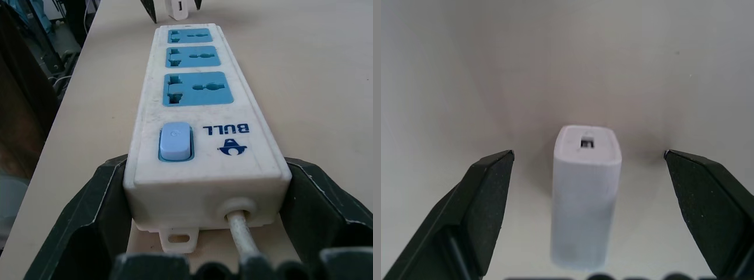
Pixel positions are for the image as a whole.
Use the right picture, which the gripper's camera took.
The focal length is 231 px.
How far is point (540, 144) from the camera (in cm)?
10.7
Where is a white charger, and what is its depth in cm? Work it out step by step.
Position in the image: (587, 198)
Endpoints: (552, 194), (615, 200)
Size in pixels = sqrt((615 - 552)**2 + (200 - 194)**2) = 63 px
True size ~ 2.3 cm
Depth = focal length * true size / size in pixels = 231 * 2.3 / 63 = 8.4 cm
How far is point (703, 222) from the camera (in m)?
0.075
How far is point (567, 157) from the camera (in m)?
0.078
